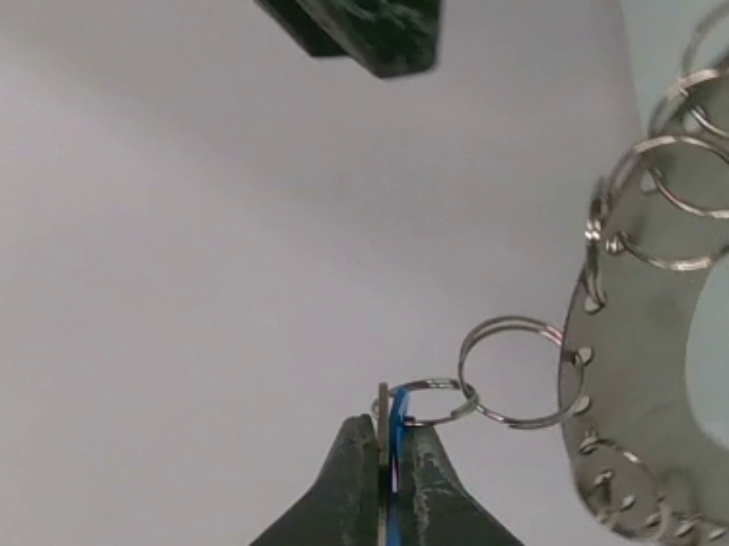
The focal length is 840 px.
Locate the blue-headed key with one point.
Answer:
[395, 416]

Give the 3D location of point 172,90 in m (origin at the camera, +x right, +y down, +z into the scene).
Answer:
(-0.118, -0.111, 0.529)

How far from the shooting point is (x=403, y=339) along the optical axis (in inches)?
22.28

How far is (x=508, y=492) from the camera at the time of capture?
1.922 ft

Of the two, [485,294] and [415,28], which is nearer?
[415,28]

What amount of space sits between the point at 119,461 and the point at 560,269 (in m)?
0.33

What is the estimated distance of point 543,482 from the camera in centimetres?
59.3

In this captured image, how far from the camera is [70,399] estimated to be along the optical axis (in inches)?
20.17

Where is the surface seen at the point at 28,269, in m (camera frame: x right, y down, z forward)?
(-0.199, -0.001, 0.508)

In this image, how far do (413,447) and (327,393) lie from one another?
17.09 inches

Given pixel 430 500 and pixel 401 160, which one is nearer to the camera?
pixel 430 500

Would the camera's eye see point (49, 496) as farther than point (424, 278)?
No

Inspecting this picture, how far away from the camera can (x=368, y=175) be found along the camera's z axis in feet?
1.84

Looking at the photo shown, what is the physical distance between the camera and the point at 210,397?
0.53 m

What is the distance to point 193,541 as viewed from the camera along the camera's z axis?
53.1 centimetres

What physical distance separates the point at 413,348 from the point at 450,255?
0.07m

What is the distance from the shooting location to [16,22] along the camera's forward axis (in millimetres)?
508

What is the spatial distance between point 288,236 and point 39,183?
0.497 feet
